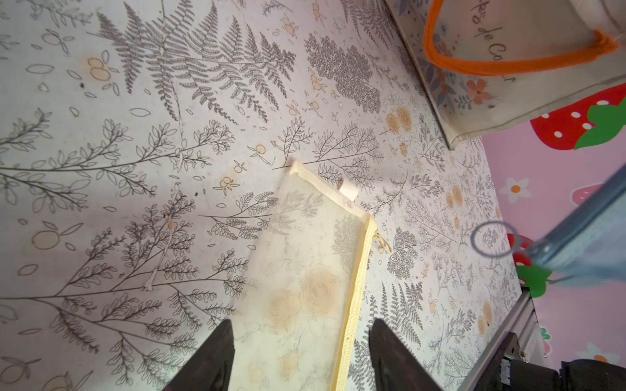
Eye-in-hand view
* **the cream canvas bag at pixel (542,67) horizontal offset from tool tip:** right 0.259m
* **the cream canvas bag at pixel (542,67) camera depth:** 0.240m
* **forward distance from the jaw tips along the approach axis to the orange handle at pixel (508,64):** 0.241m
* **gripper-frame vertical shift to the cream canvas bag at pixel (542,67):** up 0.104m
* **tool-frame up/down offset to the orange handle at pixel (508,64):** up 0.108m
